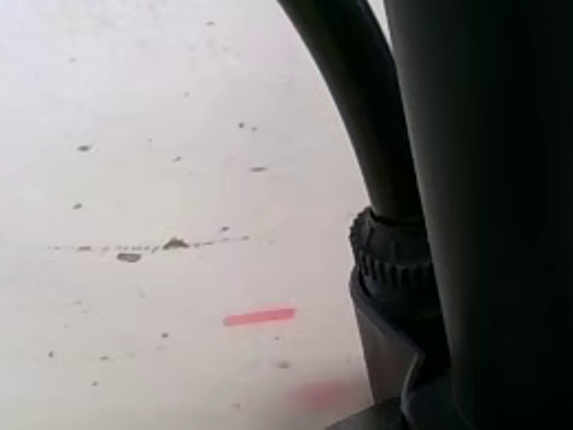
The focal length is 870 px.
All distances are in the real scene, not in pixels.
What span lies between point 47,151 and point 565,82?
0.141 metres

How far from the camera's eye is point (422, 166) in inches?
2.81

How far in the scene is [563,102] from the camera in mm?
63

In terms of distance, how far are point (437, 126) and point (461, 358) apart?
0.025m

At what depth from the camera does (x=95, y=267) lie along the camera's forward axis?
15.4 centimetres

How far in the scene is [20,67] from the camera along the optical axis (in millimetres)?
218

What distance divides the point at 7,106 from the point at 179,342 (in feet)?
0.299

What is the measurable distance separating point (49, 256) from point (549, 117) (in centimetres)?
11.3

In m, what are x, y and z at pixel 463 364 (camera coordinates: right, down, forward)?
(0.017, 0.014, 0.080)

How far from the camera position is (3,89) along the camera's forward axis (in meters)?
0.210

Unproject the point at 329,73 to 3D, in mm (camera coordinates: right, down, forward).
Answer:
(5, -14, 88)

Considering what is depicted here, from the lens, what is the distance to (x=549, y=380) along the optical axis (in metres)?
0.075

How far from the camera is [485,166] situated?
0.215ft

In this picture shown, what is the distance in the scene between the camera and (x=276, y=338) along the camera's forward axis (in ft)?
0.433

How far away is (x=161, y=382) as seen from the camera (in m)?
0.129

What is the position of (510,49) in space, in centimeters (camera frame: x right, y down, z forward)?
(1.6, -1.2, 6.1)

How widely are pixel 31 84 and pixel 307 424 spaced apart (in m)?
0.123
